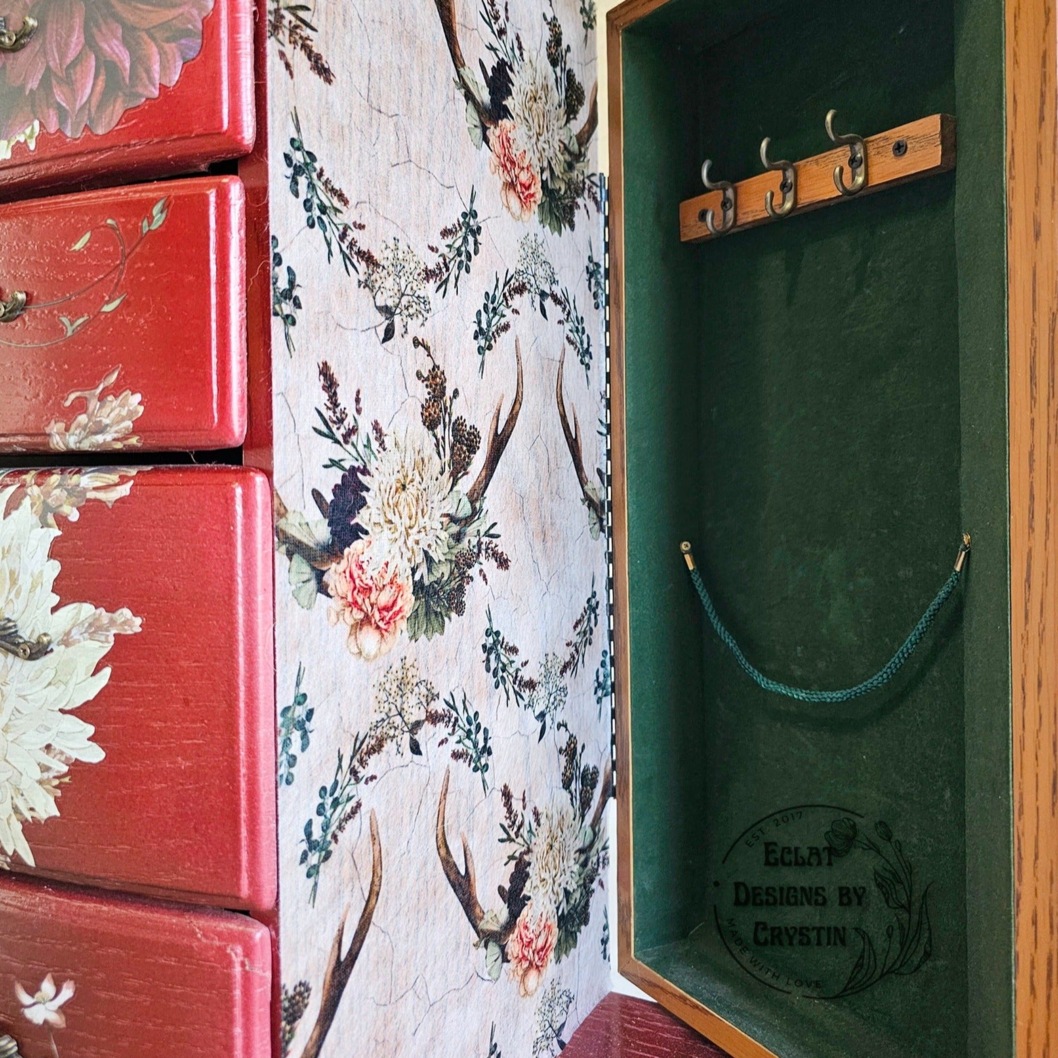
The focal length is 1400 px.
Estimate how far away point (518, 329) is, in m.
0.46
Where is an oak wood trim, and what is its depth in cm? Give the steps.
Pixel: (819, 175)
Opposite edges: (679, 227), (954, 138)
Span in pixels = sqrt((954 - 679)^2 + (227 - 138)^2) = 289 px
Actual span ≈ 9.5 cm
Distance = focal length * actual span / span in pixels = 1400 * 9.5 / 289 = 46.0 cm
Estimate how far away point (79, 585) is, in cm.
37.6
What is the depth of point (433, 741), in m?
0.42
